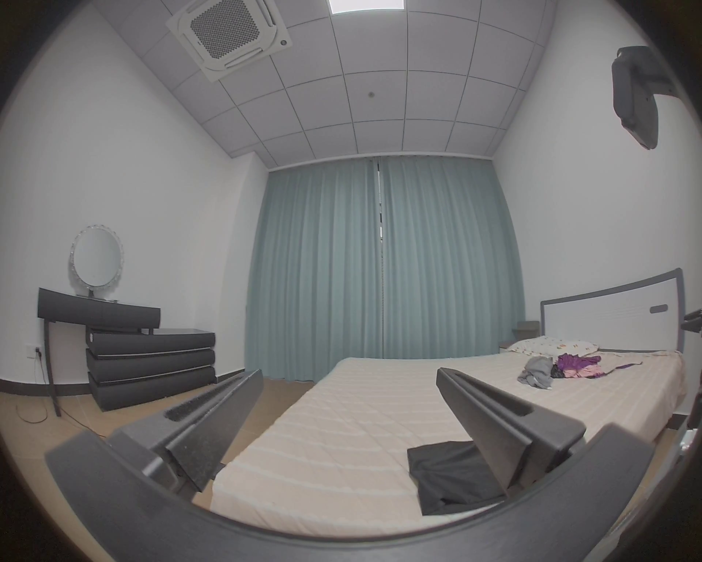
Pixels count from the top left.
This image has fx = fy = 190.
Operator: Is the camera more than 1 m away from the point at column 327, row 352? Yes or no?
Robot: Yes
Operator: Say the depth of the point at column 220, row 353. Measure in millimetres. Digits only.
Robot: 1720
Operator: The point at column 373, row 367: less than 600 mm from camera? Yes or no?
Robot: No
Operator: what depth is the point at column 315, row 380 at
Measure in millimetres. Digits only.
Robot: 1912
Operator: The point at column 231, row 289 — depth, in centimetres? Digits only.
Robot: 195.2
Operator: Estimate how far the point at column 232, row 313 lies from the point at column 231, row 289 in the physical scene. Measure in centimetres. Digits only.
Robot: 26.4
